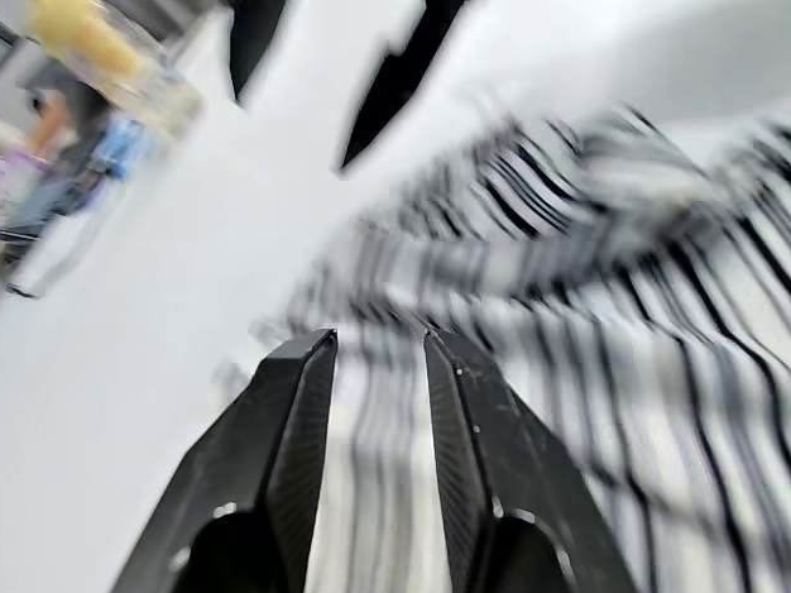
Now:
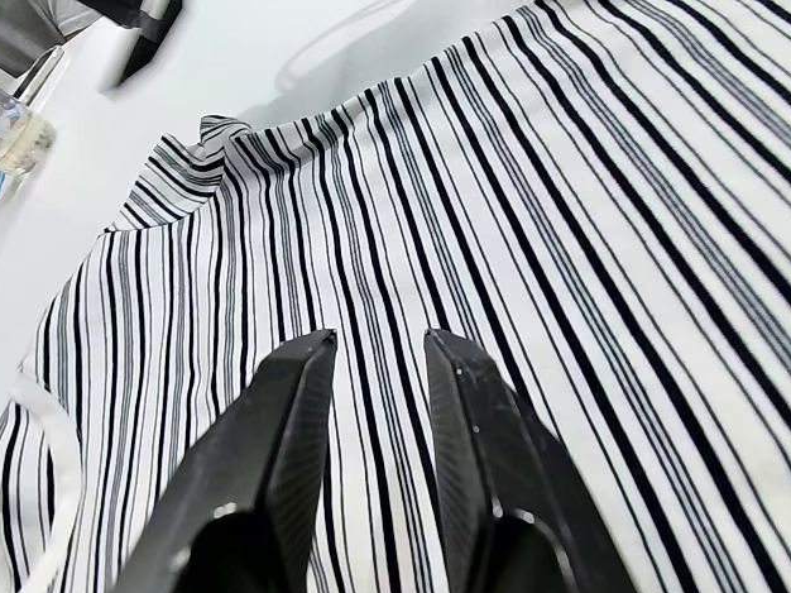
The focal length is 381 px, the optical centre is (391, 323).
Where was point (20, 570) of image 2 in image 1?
hidden
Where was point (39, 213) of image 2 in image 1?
[187, 178]
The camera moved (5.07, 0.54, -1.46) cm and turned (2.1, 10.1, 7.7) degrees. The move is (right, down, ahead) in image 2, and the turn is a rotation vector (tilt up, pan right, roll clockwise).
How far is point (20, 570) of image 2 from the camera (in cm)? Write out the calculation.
Match in image 1: hidden, so can't triangulate
Estimated depth ≈ 19.8 cm
